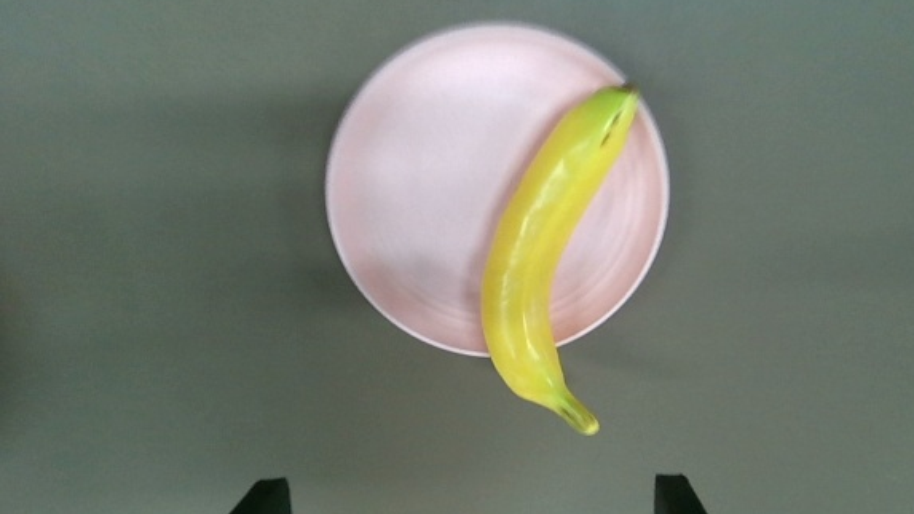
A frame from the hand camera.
**Question:** wrist camera vertical offset from the tool axis to the pink plate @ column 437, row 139
**Answer:** 10.8 centimetres up.

**Question:** wrist camera vertical offset from the tool axis to the banana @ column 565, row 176
**Answer:** 8.6 centimetres up.

**Question:** How far in the gripper's pointing direction does the banana lie beyond the fingertips?
**Answer:** 18.3 centimetres.

**Question:** How far to the side of the end effector does the pink plate lie?
**Answer:** 3.2 centimetres left.

**Question:** How far laterally do the gripper fingers have to travel to be aligned with the banana?
**Answer:** 4.0 centimetres right.

